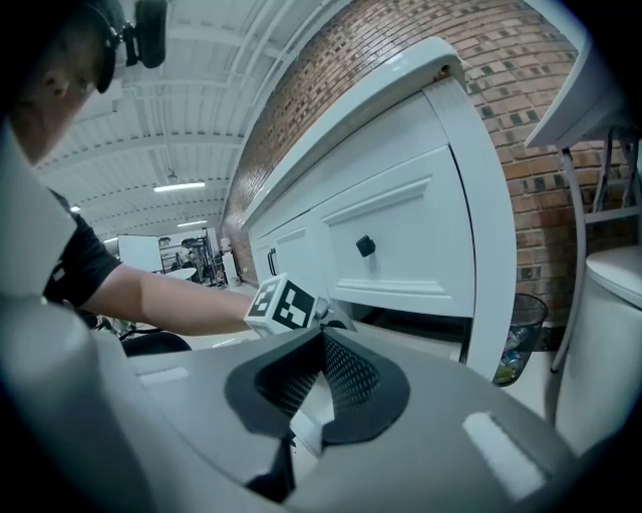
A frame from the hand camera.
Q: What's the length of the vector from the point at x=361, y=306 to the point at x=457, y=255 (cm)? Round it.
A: 31
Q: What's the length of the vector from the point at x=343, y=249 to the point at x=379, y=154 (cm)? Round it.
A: 18
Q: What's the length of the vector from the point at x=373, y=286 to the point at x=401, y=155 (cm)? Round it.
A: 21
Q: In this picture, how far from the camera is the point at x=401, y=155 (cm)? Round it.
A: 17
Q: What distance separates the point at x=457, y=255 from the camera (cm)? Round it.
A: 15
